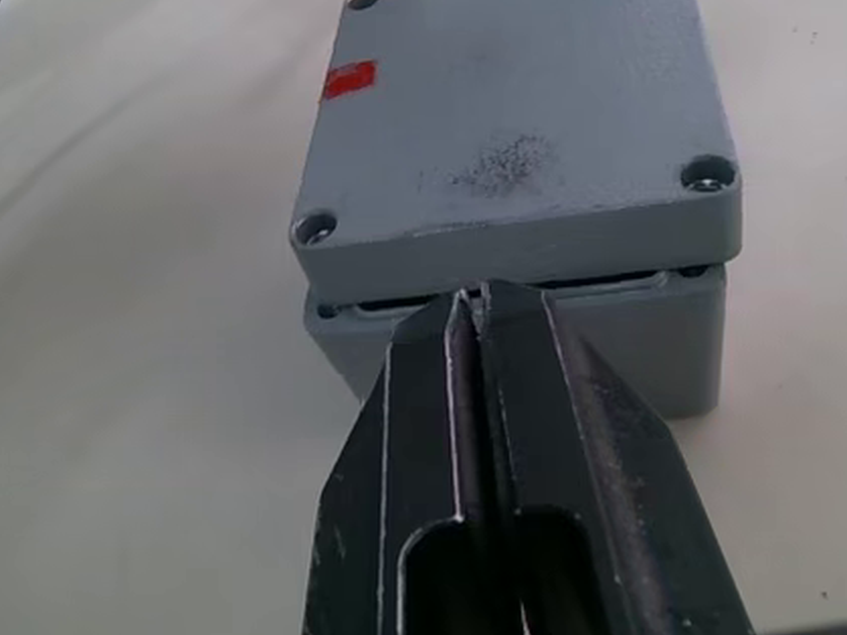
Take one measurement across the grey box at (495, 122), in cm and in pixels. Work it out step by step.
Real size ~ 6.6 cm
Endpoints: (309, 147), (718, 93)
Size in the image = sqrt((718 - 309)**2 + (147 - 93)**2) = 413 px
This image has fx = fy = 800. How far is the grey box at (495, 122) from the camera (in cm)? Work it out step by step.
Distance = focal length * real size / size in the image = 800 * 6.6 / 413 = 12.8 cm
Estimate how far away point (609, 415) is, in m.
0.071
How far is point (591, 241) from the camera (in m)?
0.114
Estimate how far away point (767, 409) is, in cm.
14.4
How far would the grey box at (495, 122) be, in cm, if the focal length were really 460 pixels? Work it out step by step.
Distance = focal length * real size / size in the image = 460 * 6.6 / 413 = 7.4 cm
